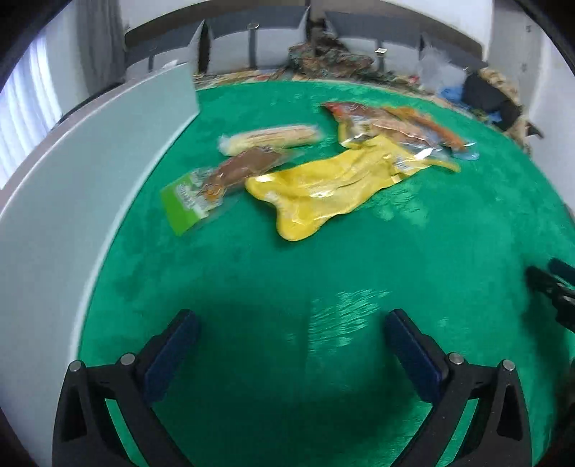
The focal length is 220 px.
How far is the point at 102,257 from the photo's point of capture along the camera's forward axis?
0.429 ft

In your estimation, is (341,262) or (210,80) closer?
(341,262)

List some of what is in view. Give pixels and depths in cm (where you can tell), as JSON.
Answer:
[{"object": "white box wall", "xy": [72, 201]}, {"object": "pale long pack", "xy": [268, 138], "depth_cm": 20.4}, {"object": "yellow pack", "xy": [334, 183], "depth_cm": 15.2}, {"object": "green-labelled pack", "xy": [219, 180], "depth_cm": 15.5}]

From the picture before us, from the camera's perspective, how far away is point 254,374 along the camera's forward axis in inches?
3.76

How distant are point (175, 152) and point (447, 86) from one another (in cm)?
143.3

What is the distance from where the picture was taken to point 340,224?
15.1cm

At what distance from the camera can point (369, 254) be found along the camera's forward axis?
13.6cm

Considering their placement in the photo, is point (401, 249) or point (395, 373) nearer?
point (395, 373)

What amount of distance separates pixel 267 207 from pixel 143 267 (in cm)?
10.1

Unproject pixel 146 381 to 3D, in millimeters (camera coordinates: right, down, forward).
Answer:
(-50, 47, 54)

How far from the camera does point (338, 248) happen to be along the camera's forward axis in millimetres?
139

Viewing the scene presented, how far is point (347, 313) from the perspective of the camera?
4.50 inches

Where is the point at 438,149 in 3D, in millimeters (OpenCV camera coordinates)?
(182, -120, 209)

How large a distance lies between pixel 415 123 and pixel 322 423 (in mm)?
372

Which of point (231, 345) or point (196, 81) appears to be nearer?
point (231, 345)

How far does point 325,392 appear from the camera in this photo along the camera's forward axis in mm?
90

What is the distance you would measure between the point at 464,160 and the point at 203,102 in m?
0.464

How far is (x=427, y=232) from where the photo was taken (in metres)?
0.146
